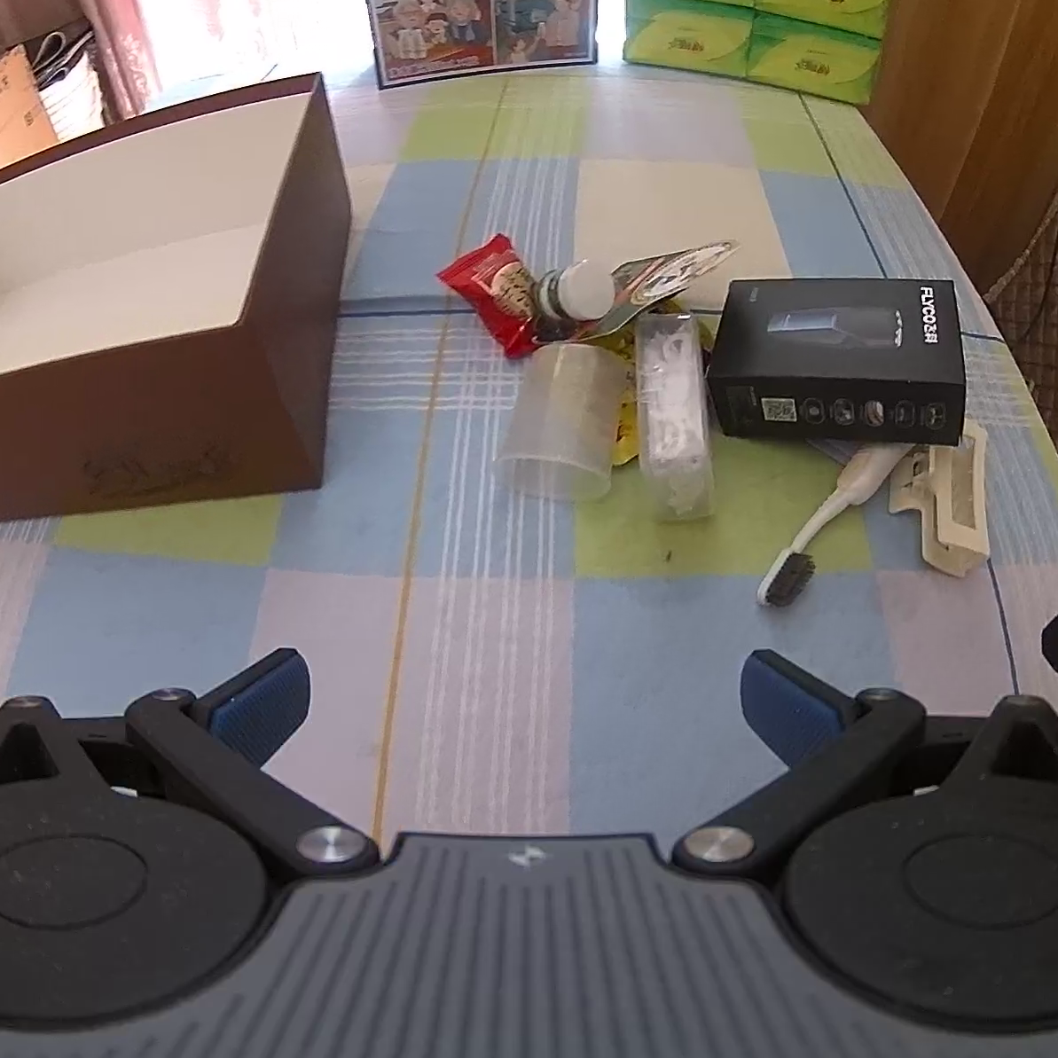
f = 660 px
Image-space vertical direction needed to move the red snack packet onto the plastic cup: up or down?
Down
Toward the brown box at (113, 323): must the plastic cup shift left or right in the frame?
Left
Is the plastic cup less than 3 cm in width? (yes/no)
No
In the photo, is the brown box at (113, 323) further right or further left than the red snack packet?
Left
